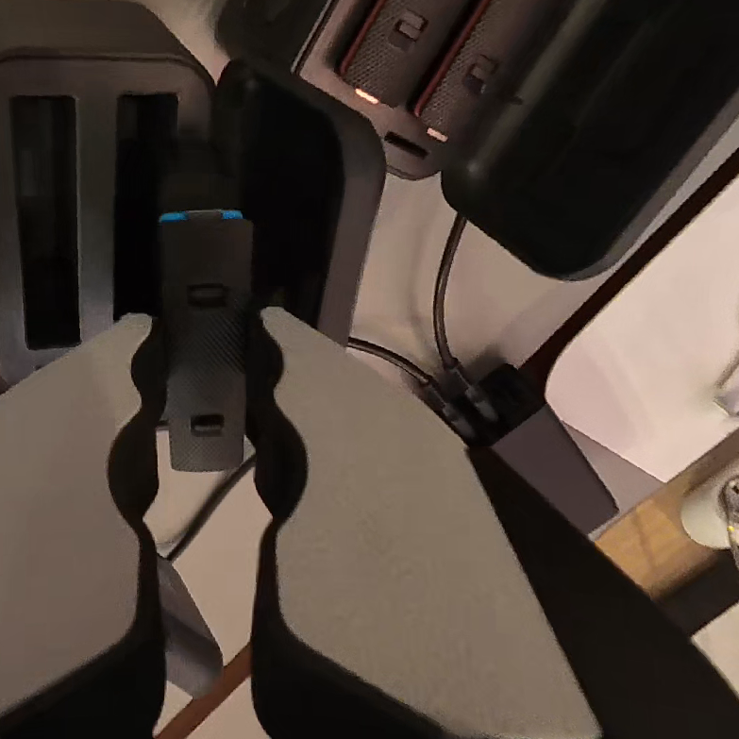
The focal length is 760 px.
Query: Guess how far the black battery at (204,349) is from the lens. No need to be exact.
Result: 0.13 metres
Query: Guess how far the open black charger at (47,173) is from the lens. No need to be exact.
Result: 0.14 metres
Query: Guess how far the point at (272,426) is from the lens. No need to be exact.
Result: 0.10 metres
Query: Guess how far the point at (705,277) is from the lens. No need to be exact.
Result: 0.32 metres
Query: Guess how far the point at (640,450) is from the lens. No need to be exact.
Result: 0.39 metres
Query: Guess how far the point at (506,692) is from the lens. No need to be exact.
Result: 0.07 metres
